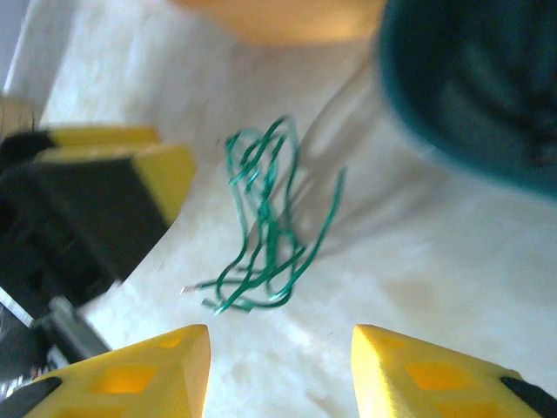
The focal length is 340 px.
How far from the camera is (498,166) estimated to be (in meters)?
0.10

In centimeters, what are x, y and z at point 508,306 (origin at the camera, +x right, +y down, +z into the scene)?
(10.4, 4.2, 15.3)

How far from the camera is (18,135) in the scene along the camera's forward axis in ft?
0.61

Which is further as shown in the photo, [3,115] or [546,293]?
[3,115]

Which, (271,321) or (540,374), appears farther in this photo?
(271,321)

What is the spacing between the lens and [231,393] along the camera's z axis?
0.22m

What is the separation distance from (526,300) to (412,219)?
0.06 meters

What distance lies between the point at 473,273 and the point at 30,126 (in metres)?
0.46

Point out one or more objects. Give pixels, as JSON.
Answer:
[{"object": "green cable", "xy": [265, 219]}]

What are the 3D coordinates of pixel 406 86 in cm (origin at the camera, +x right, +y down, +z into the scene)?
(4.8, -4.7, 12.8)

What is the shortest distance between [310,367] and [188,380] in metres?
0.14

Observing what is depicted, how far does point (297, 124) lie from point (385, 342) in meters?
0.16

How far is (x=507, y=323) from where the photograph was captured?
15.3 cm

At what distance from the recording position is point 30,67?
406mm

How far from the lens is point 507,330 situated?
152 mm

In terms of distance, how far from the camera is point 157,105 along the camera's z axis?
0.935 ft

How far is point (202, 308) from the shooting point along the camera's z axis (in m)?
0.24

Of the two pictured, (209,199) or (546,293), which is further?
(209,199)
